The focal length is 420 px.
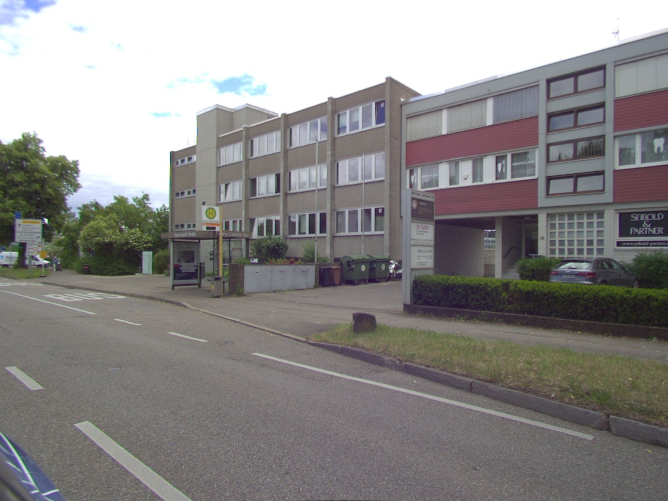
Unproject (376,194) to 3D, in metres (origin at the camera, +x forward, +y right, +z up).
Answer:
(25.58, 2.63, 3.34)

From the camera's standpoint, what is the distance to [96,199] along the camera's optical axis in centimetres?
4350

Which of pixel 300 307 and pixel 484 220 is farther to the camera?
pixel 484 220

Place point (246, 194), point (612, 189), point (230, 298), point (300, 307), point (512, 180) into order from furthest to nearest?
point (246, 194) → point (512, 180) → point (612, 189) → point (230, 298) → point (300, 307)

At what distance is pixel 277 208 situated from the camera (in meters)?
32.2

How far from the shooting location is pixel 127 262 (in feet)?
134

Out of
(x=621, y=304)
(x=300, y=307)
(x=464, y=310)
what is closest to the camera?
(x=621, y=304)

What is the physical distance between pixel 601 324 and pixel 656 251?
11170 mm

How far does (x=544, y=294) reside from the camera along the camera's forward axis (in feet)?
28.8

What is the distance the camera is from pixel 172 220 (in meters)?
43.6

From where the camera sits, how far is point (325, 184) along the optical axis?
28480 millimetres

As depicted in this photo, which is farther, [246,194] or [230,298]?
[246,194]

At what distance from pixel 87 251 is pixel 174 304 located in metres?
31.8

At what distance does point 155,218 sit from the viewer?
44595 mm

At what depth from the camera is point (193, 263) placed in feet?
64.2

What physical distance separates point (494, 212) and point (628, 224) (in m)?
6.11

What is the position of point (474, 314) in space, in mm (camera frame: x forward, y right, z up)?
(9458, 3232, -1427)

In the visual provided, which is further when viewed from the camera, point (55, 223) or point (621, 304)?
point (55, 223)

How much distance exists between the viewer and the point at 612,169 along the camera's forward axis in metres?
17.7

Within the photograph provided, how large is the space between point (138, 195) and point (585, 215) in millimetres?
40563

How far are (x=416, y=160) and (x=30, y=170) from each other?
43.0m

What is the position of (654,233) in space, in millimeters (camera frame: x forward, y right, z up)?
(16991, 13403, 680)

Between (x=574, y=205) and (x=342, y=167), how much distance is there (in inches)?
589
